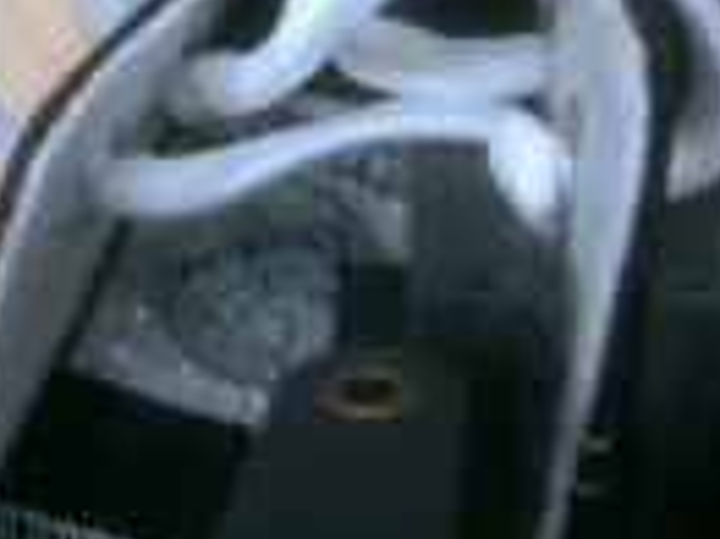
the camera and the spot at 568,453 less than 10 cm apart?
yes

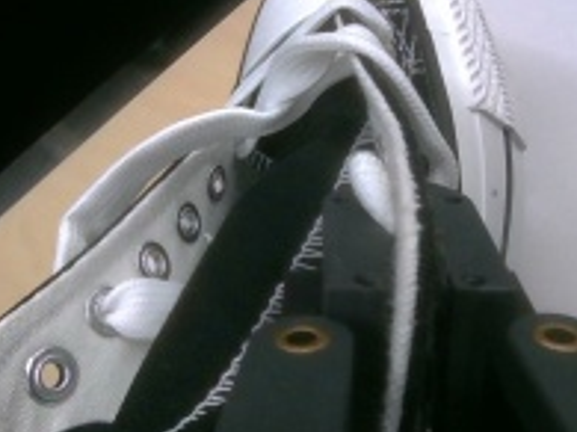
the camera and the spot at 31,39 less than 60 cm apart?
no

